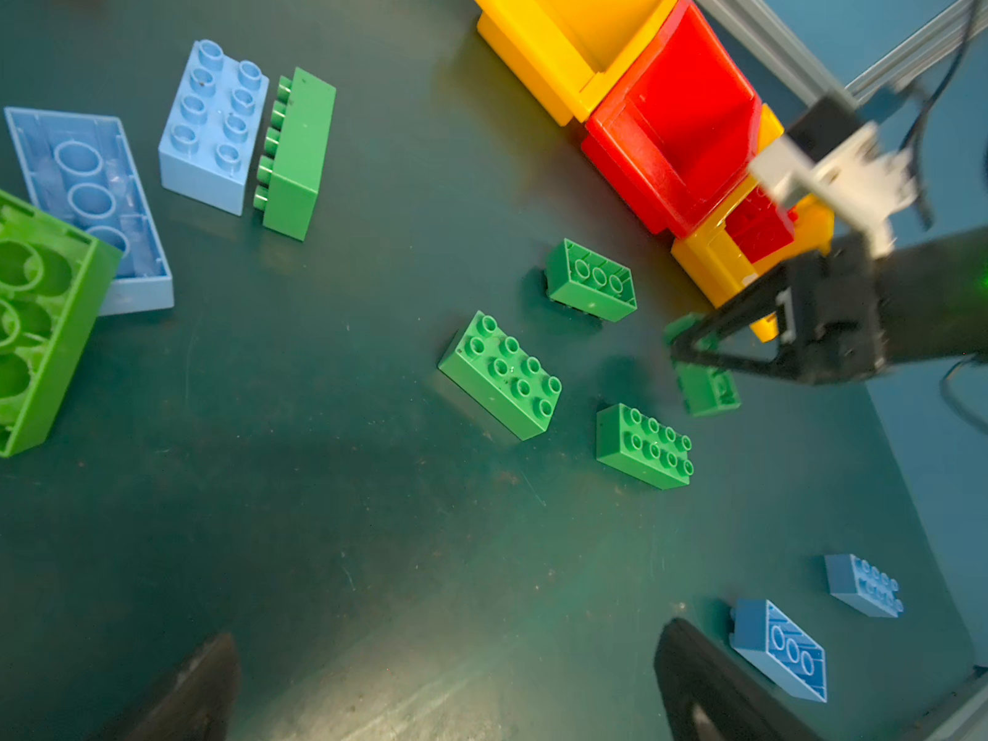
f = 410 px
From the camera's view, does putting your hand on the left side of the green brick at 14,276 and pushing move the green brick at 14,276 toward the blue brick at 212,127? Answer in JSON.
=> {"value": "yes"}
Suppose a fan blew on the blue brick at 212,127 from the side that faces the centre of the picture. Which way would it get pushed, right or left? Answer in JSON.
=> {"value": "left"}
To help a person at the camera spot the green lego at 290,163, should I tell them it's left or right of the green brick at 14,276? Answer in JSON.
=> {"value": "right"}
